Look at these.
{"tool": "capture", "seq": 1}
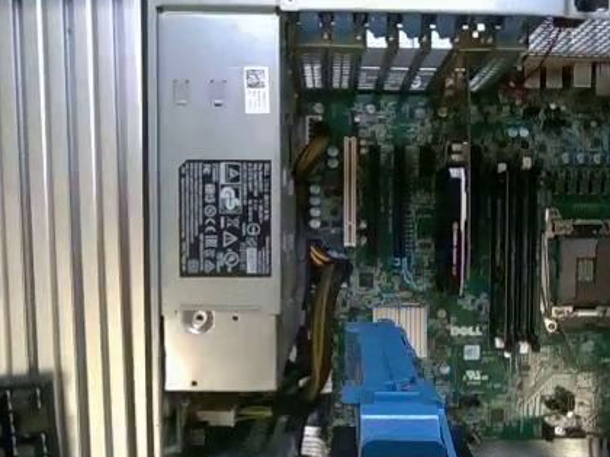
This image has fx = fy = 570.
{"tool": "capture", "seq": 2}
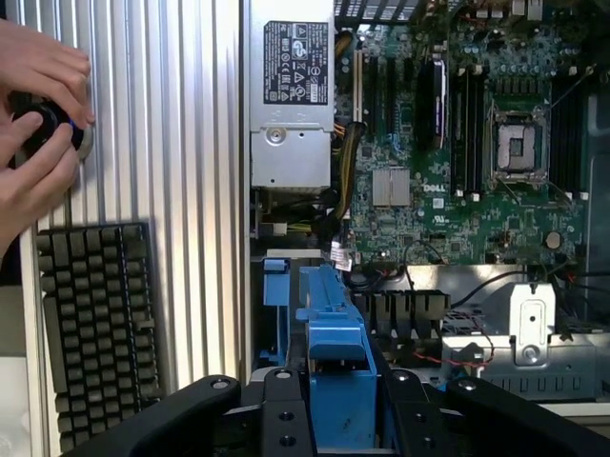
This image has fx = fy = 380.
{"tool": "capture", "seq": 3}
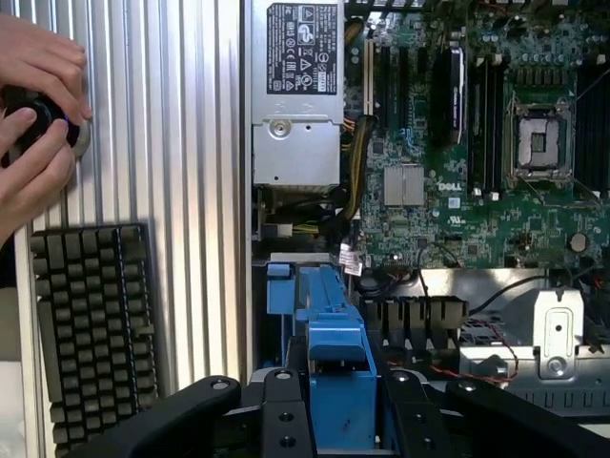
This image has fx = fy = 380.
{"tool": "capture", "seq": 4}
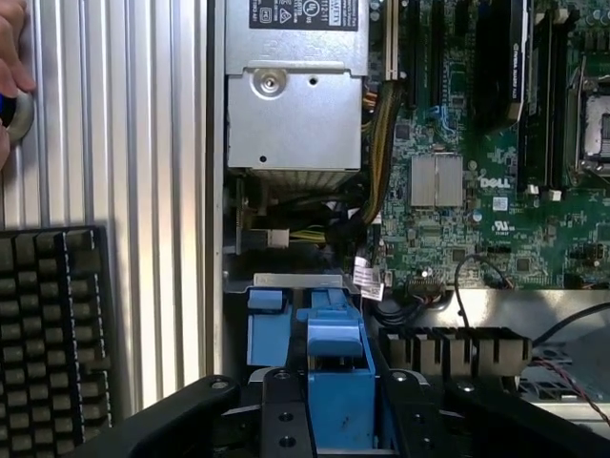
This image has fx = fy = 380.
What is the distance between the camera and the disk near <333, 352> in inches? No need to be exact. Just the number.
5
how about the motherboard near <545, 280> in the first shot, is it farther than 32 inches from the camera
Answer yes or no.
no
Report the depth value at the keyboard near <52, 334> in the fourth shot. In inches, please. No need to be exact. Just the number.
12
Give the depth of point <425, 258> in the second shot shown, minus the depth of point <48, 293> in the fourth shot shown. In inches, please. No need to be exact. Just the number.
6
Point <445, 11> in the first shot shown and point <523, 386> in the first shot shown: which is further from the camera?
point <523, 386> in the first shot shown
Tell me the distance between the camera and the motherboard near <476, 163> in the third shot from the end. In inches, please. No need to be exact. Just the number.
17
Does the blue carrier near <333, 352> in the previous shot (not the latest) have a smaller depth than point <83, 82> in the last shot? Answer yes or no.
yes
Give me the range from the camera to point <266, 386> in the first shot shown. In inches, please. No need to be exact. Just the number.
13
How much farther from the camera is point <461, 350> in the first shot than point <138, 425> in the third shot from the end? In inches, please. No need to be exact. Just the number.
15
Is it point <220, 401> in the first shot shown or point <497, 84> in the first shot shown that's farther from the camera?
point <497, 84> in the first shot shown
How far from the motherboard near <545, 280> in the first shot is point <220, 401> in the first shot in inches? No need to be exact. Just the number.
11
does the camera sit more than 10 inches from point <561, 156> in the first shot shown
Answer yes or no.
yes
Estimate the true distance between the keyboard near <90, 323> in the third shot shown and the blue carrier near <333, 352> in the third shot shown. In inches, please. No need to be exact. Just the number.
15
